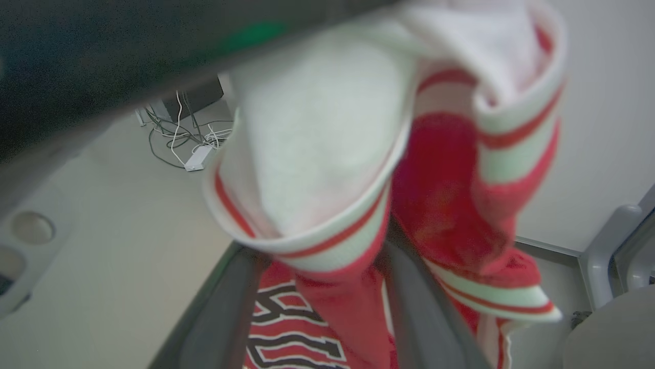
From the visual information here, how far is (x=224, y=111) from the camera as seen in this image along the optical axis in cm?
172.8

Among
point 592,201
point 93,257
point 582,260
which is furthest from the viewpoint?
point 93,257

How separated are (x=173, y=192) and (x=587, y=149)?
1.314 m

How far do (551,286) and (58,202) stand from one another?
1910 millimetres

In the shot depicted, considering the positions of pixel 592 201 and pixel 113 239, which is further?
pixel 113 239

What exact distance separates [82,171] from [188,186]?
2.586 feet

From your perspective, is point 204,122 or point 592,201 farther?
point 204,122

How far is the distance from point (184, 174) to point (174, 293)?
0.636m

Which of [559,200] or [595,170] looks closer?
[595,170]

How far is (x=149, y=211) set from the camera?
99.3cm

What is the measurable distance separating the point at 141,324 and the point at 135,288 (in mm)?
131

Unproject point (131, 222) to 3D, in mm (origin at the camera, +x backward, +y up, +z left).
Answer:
(-958, -153, 756)

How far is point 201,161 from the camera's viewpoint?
1.196 meters

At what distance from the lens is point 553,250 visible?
60.6 cm

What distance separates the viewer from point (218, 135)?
1.414 m

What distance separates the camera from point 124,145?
1535mm

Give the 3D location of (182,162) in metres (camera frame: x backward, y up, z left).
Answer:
(-1.264, 0.105, 0.722)

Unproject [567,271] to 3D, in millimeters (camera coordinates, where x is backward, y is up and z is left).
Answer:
(-619, -231, -634)

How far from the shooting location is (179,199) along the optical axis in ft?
3.387

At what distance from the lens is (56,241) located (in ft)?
3.012

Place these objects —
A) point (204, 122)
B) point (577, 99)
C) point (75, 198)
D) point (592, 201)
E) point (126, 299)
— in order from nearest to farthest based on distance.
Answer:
point (577, 99) → point (592, 201) → point (126, 299) → point (75, 198) → point (204, 122)

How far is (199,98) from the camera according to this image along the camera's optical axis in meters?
1.823

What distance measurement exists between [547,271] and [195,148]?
1.539 m
